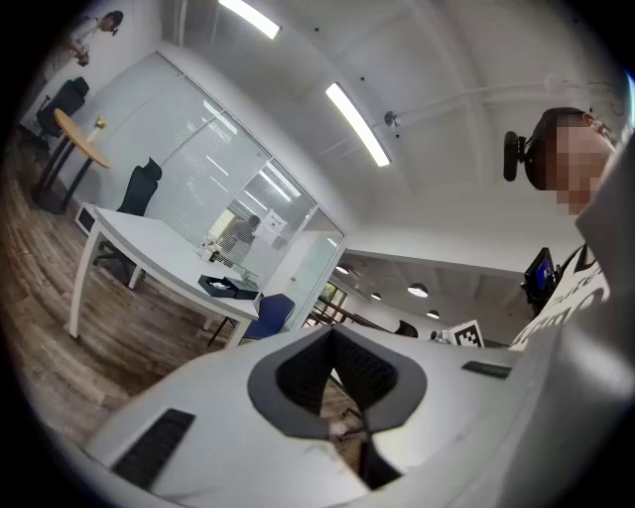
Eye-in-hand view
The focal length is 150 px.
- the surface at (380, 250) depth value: 2.780 m
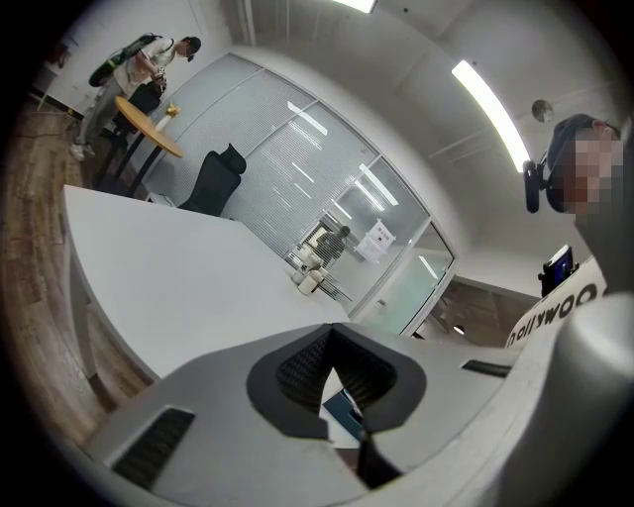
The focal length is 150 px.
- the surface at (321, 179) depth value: 1.538 m
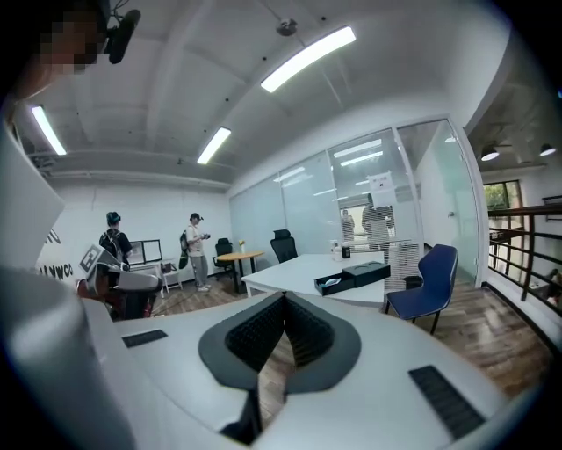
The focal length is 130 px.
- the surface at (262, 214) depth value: 3.006 m
